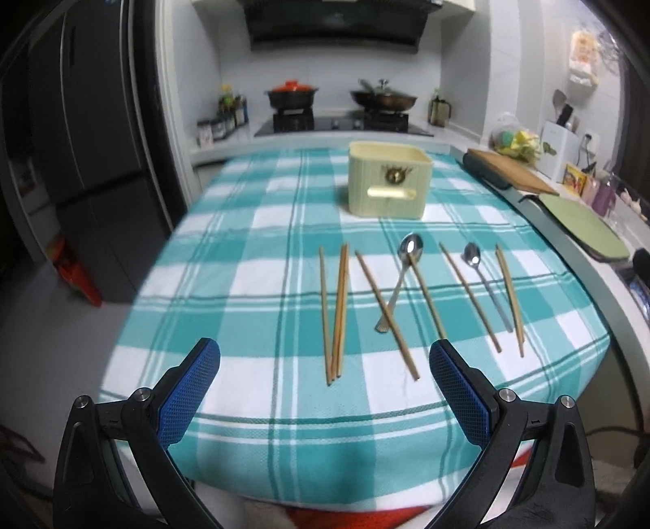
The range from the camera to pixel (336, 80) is 42 in.
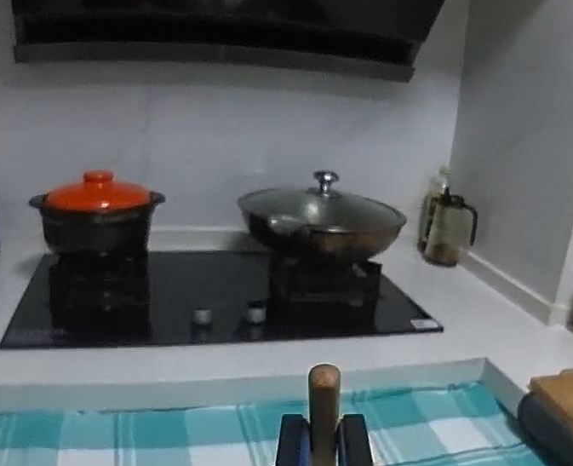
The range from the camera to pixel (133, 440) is 24 in.
